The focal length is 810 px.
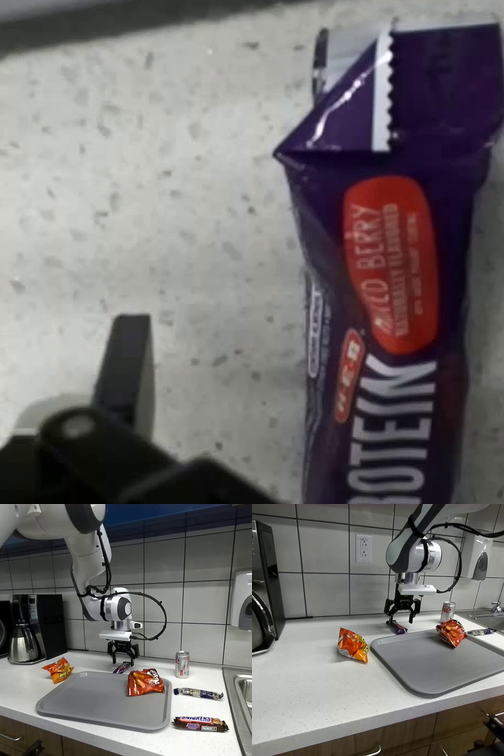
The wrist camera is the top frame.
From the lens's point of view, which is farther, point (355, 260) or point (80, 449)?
point (355, 260)

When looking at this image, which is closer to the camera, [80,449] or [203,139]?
[80,449]

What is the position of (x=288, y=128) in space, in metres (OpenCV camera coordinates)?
(0.008, -0.027, 0.176)

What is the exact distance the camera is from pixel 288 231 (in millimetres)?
185

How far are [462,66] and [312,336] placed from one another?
6.7 centimetres

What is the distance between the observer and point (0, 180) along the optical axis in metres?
0.176

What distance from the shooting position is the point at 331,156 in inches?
6.18

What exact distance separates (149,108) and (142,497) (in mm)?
100

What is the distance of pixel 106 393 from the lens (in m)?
0.126

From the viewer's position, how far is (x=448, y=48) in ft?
0.533

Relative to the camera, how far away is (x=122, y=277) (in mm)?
186

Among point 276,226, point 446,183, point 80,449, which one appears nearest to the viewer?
point 80,449

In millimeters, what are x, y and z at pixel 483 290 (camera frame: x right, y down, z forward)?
(54, 9, 193)

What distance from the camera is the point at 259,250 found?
186 mm

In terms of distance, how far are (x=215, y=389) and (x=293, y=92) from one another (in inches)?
2.94

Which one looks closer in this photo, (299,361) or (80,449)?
(80,449)

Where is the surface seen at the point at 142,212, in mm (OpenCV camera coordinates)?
(-25, -9, 181)

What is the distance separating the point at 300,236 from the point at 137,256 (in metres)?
0.038

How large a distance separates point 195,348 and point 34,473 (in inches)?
3.38

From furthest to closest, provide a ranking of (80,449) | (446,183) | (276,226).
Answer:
(276,226)
(446,183)
(80,449)

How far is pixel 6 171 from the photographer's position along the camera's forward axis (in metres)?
0.175

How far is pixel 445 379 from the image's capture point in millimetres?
173

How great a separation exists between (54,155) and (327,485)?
3.84 inches
